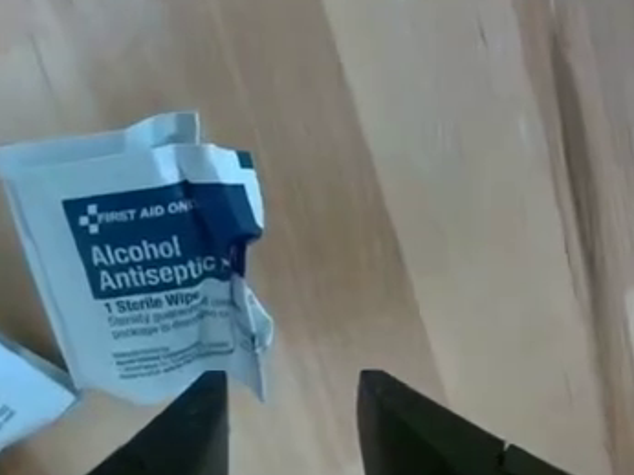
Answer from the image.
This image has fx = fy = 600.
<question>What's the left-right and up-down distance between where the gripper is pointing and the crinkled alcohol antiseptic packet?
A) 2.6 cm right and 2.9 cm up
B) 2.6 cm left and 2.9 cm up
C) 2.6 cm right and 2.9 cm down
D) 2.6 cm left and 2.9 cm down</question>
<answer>B</answer>
